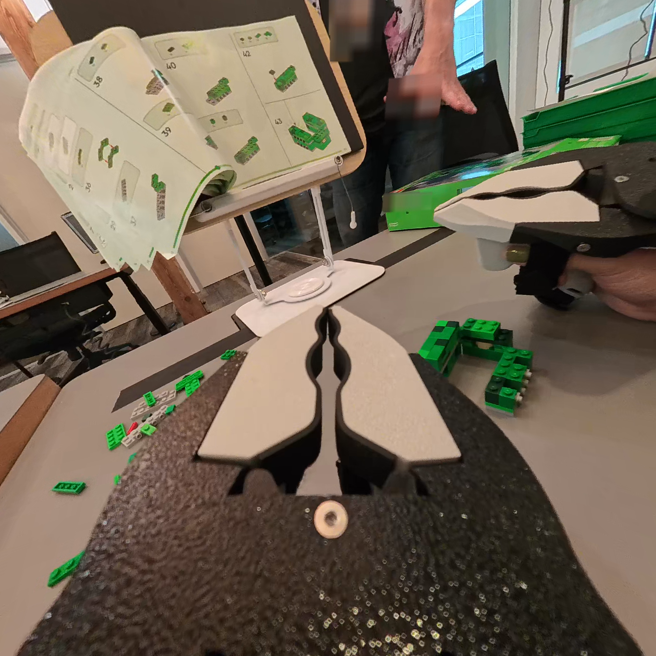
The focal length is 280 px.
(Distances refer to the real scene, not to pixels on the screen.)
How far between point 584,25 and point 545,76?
0.43 meters

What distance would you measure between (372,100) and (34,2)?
3487 mm

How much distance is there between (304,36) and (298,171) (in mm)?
188

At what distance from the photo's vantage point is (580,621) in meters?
0.04

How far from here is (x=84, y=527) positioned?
0.20 meters

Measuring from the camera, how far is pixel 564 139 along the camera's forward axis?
520 millimetres

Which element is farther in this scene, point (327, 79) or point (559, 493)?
point (327, 79)

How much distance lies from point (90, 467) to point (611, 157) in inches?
18.41

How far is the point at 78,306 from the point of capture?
4.255 feet

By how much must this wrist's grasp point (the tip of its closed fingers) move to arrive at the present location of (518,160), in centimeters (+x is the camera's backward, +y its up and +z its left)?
(-32.0, 27.3, -32.1)

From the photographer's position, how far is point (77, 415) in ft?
1.11

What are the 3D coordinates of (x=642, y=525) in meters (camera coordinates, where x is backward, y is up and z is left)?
(-0.116, -0.083, -0.132)

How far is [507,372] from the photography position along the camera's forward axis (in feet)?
0.60

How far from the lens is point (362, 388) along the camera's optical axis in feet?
0.27

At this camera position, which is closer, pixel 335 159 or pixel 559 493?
pixel 559 493

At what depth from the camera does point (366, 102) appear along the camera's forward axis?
32.80 inches

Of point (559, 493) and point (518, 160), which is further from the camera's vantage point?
point (518, 160)

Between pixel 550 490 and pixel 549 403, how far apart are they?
2.27 inches

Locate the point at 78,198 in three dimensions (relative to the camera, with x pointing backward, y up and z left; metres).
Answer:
(-0.304, 0.143, 0.275)

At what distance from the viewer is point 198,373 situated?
32.9 centimetres

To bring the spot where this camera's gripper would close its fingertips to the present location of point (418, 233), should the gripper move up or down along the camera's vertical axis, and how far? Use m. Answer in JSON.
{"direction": "up", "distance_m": 0.181}

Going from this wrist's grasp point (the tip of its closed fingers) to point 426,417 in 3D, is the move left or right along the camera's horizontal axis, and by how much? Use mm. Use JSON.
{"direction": "right", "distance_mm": 26}

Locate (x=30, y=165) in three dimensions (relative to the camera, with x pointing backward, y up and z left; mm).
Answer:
(-2540, 1500, 2748)

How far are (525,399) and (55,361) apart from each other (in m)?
4.00

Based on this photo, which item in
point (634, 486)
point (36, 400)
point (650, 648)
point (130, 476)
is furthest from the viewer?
point (36, 400)

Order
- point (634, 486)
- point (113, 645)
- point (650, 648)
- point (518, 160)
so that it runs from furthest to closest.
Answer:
point (518, 160), point (634, 486), point (650, 648), point (113, 645)

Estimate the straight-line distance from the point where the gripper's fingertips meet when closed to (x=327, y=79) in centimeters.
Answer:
41.2
